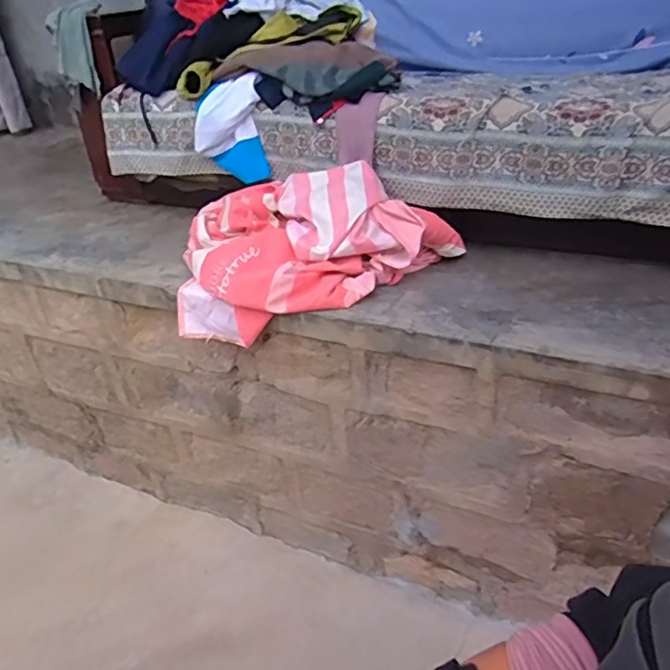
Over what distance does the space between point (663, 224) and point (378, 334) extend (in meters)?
0.629

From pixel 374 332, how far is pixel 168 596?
97.9 centimetres

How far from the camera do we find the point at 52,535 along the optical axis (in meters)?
1.738

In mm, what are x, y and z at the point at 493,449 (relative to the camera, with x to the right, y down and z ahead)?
(322, 232, 1176)

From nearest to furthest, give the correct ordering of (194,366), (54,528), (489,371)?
(489,371) < (194,366) < (54,528)

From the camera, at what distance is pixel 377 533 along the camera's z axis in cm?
146.0

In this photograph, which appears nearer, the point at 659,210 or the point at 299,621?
the point at 659,210

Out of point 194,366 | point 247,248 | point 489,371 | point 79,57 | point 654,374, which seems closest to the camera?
point 654,374

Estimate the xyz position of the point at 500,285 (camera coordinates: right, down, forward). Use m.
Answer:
(0.350, -0.105, 1.223)

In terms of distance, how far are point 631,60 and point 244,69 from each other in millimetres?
987

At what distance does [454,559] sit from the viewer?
140.5cm

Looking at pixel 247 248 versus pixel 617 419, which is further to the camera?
pixel 247 248

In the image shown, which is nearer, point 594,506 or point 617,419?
point 617,419

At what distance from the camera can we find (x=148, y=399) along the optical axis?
1571 millimetres

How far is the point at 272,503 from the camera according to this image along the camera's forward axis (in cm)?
160.5

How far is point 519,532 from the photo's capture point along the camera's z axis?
127.0cm

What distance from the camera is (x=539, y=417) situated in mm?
1098

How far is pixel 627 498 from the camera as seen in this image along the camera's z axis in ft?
3.612

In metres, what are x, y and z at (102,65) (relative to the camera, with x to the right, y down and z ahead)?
(-0.647, -0.748, 1.609)

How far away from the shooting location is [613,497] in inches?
43.85

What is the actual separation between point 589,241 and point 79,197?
5.095ft

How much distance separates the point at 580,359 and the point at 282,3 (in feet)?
3.872

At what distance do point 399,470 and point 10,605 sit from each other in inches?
45.29
